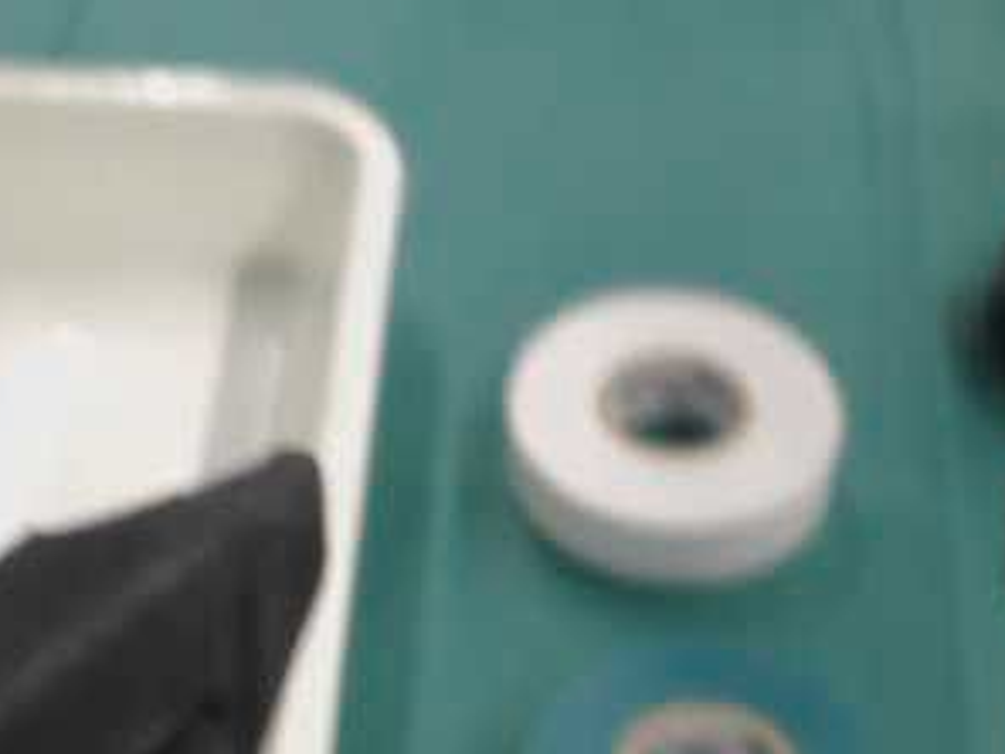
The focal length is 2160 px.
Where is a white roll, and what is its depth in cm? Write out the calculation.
Pixel: (677, 429)
Edges: (510, 436), (843, 436)
Size in the image = 843 - 510 = 333 px
Real size ≈ 7.5 cm
Distance = focal length × real size / size in the image = 2160 × 7.5 / 333 = 48.6 cm
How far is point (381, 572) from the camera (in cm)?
47.4
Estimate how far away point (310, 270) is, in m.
0.530
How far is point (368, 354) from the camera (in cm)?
46.7
